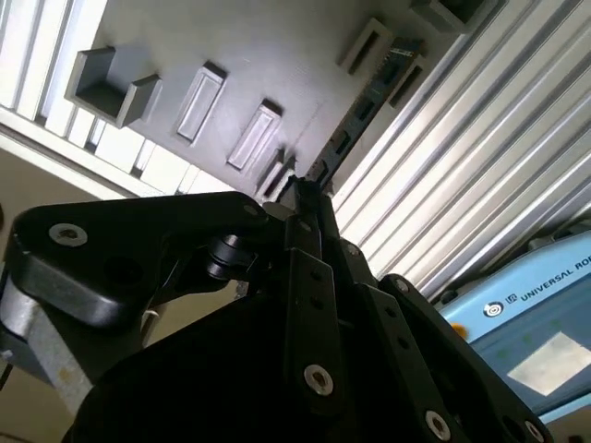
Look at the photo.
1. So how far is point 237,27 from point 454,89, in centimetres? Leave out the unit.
16.1
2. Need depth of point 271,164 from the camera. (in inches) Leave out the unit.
11.1
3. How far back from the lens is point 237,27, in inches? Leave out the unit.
9.6
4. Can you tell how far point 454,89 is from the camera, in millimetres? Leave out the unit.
267
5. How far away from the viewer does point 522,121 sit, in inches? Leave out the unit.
10.9
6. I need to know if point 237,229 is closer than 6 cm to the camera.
No
